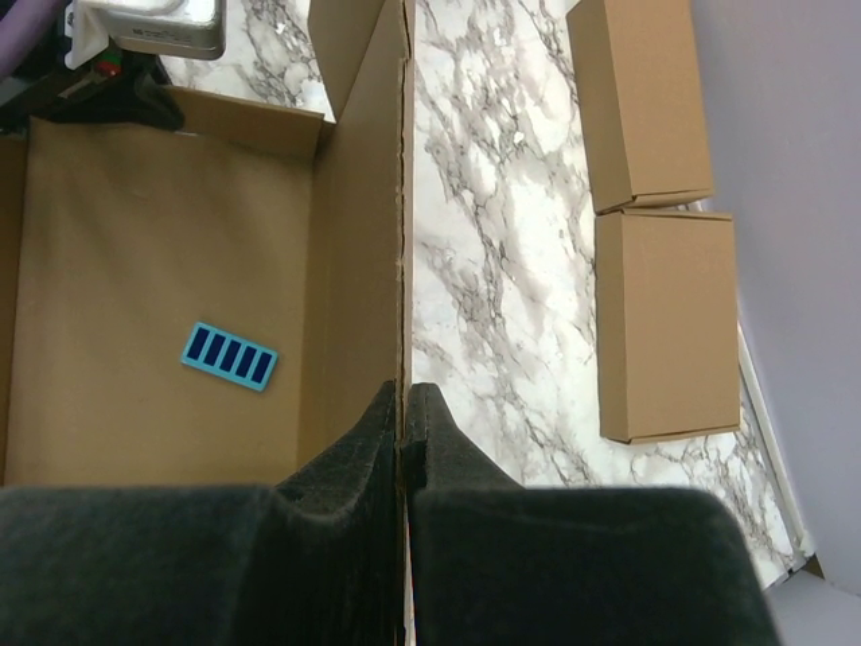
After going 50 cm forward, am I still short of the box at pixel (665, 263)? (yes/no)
no

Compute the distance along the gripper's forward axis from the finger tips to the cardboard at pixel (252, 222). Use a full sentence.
Along where the gripper points, the separation between its tips and the cardboard at pixel (252, 222) is 21.0 cm.

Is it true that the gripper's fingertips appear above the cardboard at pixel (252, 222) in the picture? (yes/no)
No.

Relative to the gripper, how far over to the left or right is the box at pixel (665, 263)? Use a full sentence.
The off-center distance of the box at pixel (665, 263) from the gripper centerline is 21.5 cm to the right.

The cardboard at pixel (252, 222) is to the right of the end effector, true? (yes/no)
no

